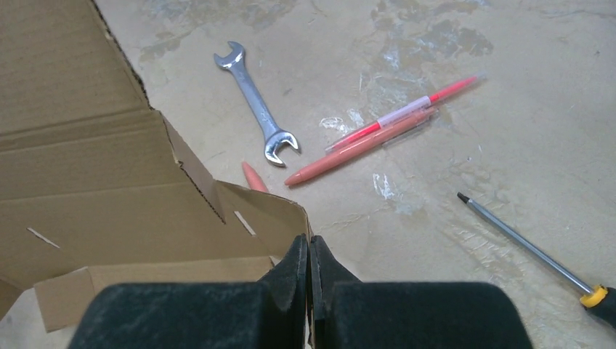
range to the steel wrench at <256, 105> = 32.0 centimeters.
range to pixel <223, 129> = 32.4 centimeters.
range to pixel <357, 229> = 25.7 centimeters.
